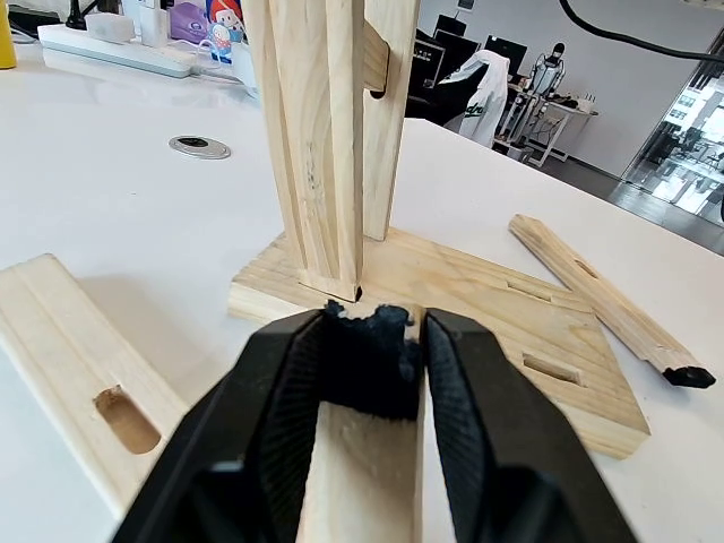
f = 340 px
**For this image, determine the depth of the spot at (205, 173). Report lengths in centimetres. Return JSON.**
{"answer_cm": 32.3}

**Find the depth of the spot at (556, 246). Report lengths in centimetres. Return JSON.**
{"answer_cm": 36.1}

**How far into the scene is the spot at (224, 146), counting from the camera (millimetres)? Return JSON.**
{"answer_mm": 383}

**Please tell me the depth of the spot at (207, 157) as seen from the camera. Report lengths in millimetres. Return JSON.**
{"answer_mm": 349}

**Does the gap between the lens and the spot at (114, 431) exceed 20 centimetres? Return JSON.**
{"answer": false}

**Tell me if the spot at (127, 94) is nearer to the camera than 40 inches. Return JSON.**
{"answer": true}

